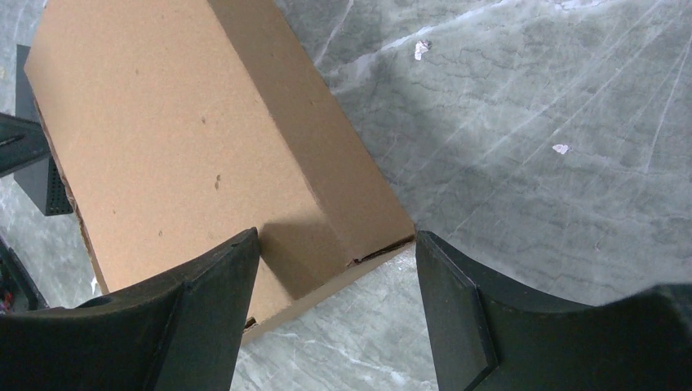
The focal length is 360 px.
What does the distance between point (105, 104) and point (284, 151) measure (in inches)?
5.64

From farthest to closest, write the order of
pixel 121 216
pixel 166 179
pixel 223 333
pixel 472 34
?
pixel 121 216
pixel 166 179
pixel 472 34
pixel 223 333

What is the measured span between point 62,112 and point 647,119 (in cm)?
32.6

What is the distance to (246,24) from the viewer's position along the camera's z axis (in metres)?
0.16

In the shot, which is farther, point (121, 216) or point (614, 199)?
point (121, 216)

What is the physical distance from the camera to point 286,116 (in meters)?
0.14

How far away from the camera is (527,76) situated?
0.14 metres

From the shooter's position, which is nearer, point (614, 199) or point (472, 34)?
point (614, 199)

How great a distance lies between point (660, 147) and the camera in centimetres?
12.5

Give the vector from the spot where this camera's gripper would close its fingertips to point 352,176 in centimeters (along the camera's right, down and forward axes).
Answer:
(0.6, -2.6, 0.0)

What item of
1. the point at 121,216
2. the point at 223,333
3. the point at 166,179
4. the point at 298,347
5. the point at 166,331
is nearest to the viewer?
the point at 166,331

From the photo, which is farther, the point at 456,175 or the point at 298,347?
the point at 298,347

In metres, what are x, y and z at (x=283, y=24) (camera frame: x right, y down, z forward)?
(-0.038, -0.093, 0.194)

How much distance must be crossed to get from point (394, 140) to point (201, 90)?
0.09 m

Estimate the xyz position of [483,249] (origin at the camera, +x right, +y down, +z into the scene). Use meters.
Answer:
(0.060, 0.026, 0.161)

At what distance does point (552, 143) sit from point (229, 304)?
13.6 cm

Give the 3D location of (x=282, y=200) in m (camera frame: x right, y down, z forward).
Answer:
(-0.027, 0.003, 0.136)

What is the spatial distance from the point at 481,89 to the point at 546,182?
4.9 cm

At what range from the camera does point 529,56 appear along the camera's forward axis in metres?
0.14

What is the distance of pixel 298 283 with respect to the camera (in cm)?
13.4

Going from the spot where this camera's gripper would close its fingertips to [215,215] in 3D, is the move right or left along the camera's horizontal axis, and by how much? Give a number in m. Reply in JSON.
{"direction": "left", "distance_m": 0.056}

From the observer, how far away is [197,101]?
160 millimetres

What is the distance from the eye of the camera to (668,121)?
0.404 feet

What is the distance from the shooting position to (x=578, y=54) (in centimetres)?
13.5

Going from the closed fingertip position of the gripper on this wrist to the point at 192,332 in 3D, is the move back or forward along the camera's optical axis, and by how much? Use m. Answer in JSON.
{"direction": "back", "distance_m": 0.065}

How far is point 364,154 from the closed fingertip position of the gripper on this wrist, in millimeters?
47

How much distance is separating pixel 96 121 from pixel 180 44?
9.4 cm
